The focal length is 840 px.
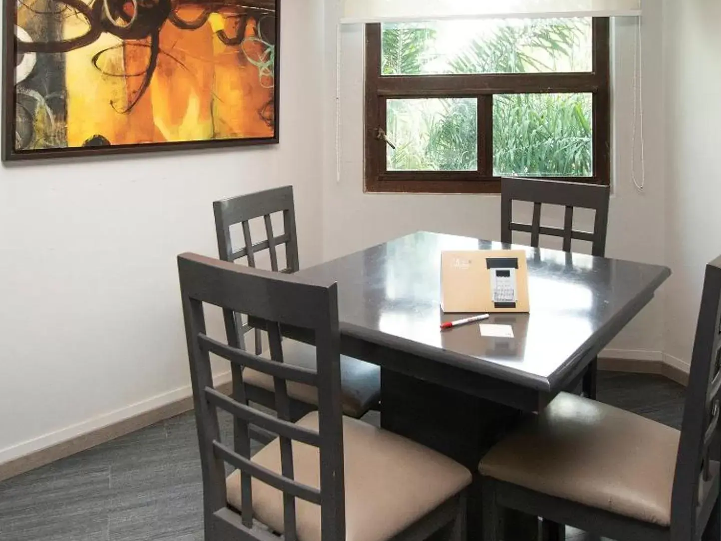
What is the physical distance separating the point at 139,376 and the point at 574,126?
2362mm

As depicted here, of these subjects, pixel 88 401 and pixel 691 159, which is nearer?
pixel 88 401

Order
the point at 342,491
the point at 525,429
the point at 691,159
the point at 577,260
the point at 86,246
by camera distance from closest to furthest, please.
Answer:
the point at 342,491
the point at 525,429
the point at 577,260
the point at 86,246
the point at 691,159

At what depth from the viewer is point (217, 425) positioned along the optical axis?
1.69 m

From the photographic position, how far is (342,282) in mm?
2320

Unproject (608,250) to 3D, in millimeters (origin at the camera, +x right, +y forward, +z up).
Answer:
(1202, 4126, 93)

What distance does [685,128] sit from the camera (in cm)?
391

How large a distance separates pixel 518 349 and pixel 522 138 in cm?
263

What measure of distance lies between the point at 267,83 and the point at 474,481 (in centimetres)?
235

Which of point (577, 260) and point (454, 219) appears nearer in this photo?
point (577, 260)

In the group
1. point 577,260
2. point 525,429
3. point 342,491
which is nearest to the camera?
point 342,491

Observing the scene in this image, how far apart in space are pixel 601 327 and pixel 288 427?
2.64ft

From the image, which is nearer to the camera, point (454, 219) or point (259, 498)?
point (259, 498)

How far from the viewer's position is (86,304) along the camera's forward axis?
3.20 meters

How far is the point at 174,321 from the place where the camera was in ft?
11.6

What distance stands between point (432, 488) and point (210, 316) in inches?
83.9

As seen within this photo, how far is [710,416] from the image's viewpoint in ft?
5.64

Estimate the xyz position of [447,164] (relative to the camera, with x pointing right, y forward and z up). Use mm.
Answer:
(429, 4241, 520)

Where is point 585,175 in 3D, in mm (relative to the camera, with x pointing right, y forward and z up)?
(1095, 4177, 458)

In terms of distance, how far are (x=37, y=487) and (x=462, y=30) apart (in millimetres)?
2808

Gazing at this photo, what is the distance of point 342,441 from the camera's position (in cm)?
146

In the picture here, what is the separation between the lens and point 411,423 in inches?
82.4

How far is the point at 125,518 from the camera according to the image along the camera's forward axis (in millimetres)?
2607
